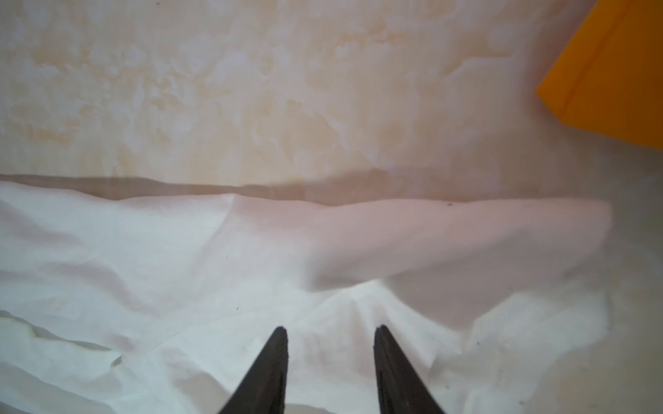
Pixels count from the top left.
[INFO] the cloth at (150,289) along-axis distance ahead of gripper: 67 millimeters
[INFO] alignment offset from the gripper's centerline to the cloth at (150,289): left by 131 millimeters, then down by 41 millimeters
